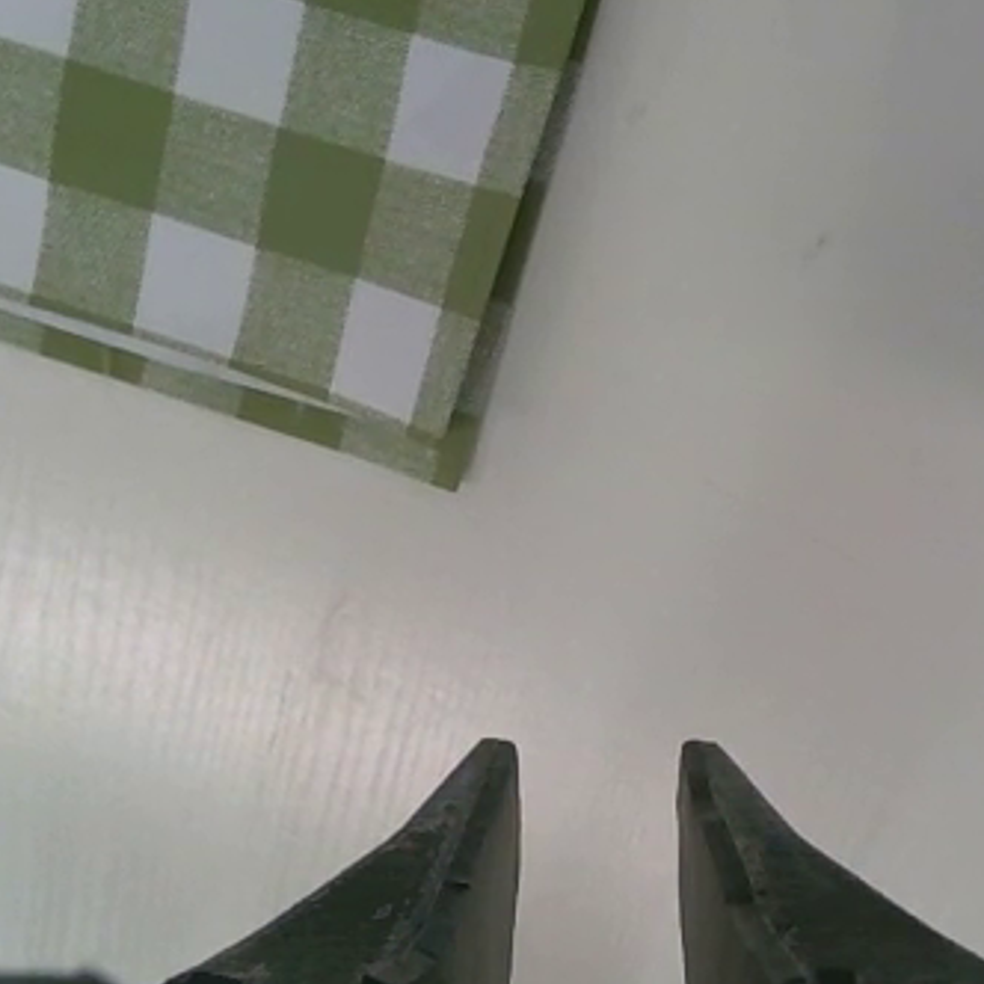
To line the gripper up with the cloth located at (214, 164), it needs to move 0.08m to the left.
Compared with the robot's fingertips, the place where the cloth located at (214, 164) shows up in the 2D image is higher.
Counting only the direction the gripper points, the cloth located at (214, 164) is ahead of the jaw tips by 0.15m.
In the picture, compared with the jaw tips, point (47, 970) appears lower.
